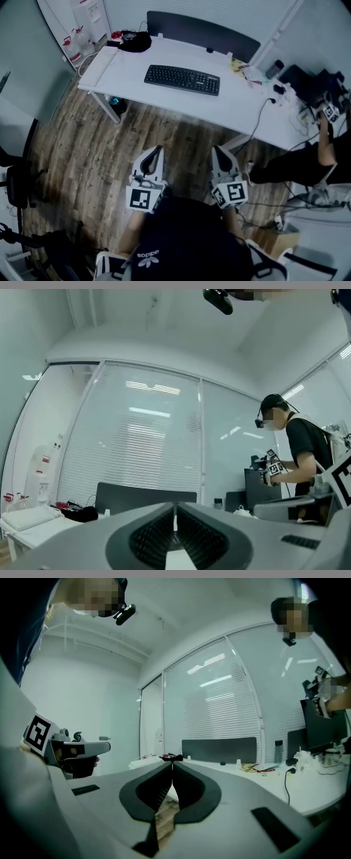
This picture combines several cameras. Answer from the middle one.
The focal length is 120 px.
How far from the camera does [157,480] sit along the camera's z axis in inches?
34.80

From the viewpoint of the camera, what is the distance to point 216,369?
1.656 meters

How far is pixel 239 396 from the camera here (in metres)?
1.577

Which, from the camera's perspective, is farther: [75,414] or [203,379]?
[203,379]

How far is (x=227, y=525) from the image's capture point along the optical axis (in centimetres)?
5.8

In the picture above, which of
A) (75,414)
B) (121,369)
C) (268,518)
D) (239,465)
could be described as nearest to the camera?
(268,518)

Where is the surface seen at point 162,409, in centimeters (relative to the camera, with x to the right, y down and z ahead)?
(-13.2, -20.1, 117.7)

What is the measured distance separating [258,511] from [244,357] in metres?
2.898

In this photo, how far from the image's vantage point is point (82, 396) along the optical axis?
987 millimetres

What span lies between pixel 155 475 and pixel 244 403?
4.926 feet

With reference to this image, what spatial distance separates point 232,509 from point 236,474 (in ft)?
1.157

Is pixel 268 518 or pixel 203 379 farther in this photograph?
pixel 203 379

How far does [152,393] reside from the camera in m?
1.235

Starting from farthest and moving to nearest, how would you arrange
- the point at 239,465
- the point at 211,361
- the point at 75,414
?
1. the point at 211,361
2. the point at 239,465
3. the point at 75,414

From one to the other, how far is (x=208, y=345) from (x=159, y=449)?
2.104 metres

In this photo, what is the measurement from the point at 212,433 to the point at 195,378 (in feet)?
2.506

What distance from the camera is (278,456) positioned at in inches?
52.88

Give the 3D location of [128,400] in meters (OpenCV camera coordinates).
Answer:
(-0.455, -0.300, 1.130)

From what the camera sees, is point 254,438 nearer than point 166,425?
No

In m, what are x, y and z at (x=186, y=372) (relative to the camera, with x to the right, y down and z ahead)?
(0.137, -0.718, 1.442)

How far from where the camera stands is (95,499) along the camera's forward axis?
671mm

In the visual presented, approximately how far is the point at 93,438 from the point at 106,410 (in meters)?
0.285

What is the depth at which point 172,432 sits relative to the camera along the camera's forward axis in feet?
3.598
